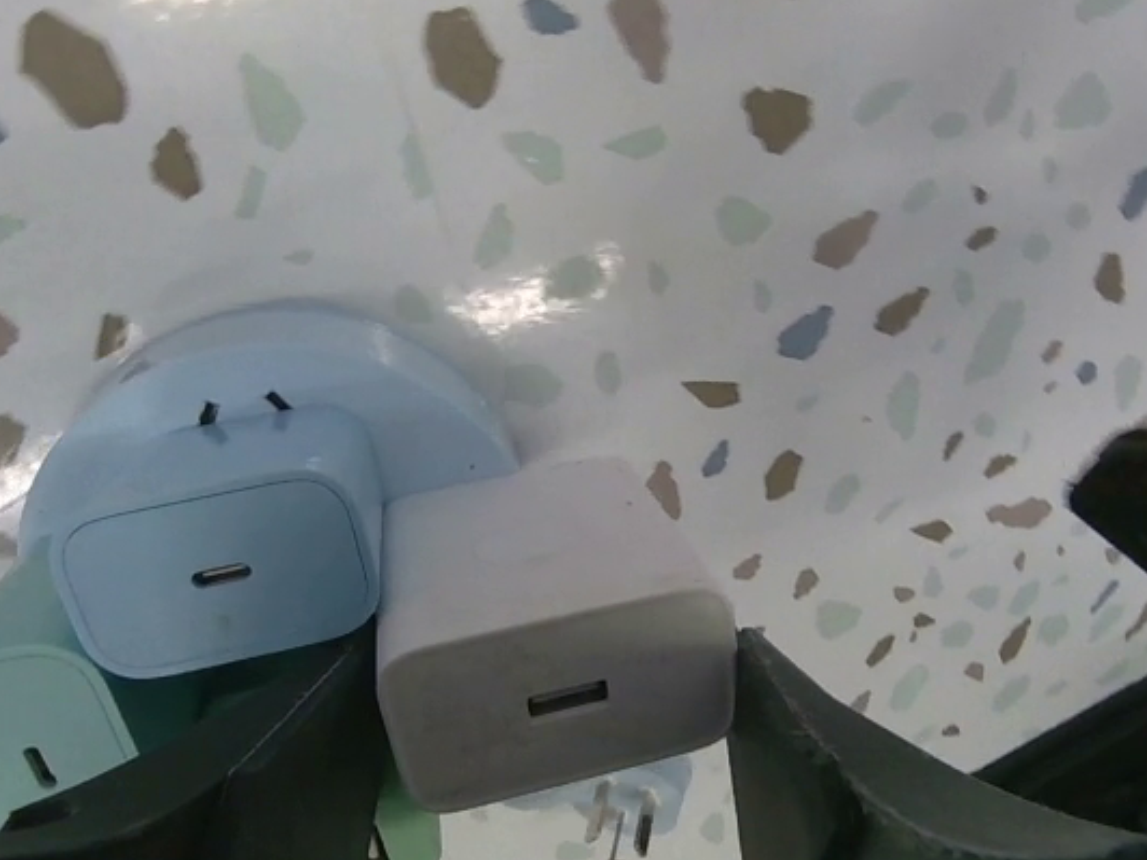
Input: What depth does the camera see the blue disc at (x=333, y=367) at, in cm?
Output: 15.5 centimetres.
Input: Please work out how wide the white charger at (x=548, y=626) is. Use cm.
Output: 5.0 centimetres.
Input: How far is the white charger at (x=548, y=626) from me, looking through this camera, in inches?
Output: 4.7 inches.
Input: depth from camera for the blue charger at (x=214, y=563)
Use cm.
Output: 12.2 centimetres.
